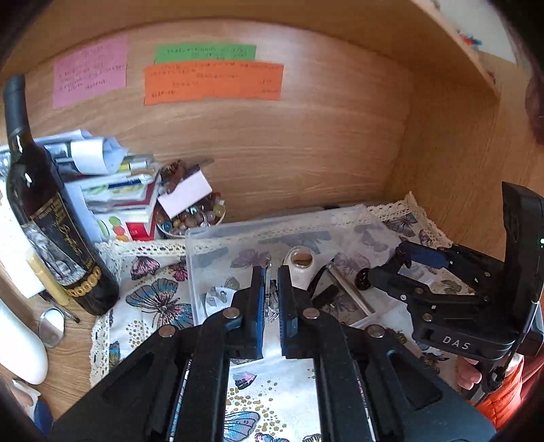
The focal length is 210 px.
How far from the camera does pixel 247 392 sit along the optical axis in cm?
14.8

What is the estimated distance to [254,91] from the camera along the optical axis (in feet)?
0.889

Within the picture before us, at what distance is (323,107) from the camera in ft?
1.045

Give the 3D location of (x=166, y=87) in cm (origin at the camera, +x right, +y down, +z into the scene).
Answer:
(-15.0, -18.8, 22.5)

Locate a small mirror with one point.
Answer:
(51,326)

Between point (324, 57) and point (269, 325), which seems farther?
point (324, 57)

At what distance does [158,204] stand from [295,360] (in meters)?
0.267

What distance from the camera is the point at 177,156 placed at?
0.972 feet

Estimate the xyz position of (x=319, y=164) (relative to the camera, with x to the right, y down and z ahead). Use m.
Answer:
(0.090, -0.106, 0.389)

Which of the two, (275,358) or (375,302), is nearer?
(275,358)

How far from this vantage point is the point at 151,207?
9.40 inches

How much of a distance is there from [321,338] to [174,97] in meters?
0.321

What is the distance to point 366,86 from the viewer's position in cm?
30.7

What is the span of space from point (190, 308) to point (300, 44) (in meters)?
0.399

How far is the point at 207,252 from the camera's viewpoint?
0.925 ft

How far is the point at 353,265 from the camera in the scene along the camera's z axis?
300 mm

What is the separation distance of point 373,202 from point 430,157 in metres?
0.173

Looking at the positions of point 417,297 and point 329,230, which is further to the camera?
point 329,230
